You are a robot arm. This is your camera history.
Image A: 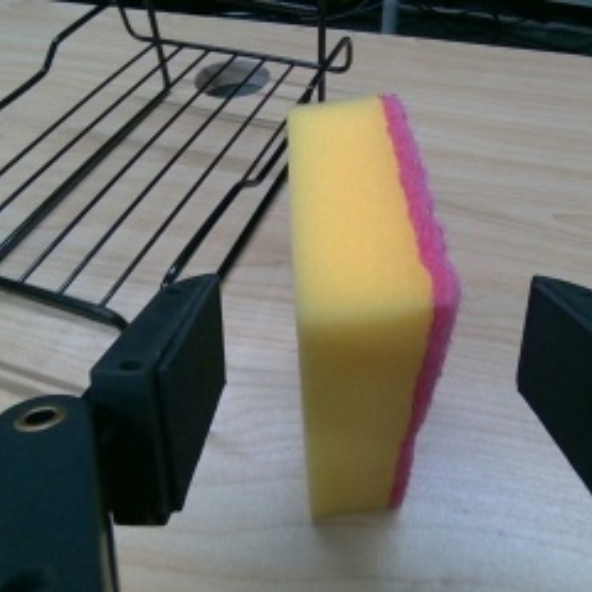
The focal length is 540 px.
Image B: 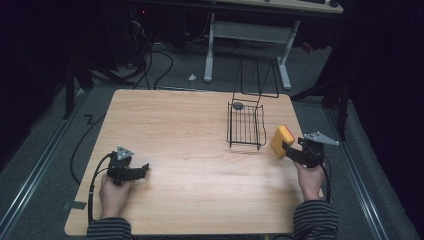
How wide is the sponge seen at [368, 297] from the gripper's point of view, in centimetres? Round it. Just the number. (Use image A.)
3
